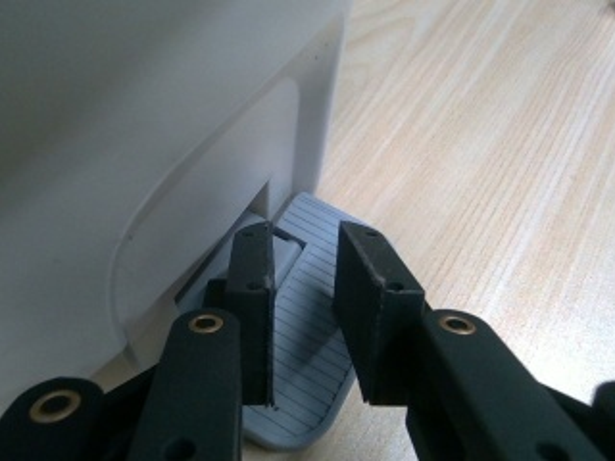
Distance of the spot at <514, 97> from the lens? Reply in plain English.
The camera sees the spot at <514, 97> at a depth of 7.6 inches.
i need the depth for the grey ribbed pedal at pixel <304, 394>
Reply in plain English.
The grey ribbed pedal at pixel <304, 394> is at a depth of 3.5 inches.
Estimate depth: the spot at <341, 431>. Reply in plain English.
The camera sees the spot at <341, 431> at a depth of 3.9 inches.
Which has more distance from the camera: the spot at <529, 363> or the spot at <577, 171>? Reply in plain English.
Of the spot at <577, 171> and the spot at <529, 363>, the more distant from the viewpoint is the spot at <577, 171>.
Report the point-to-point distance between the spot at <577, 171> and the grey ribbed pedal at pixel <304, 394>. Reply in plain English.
The Euclidean distance from the spot at <577, 171> to the grey ribbed pedal at pixel <304, 394> measures 5.5 inches.
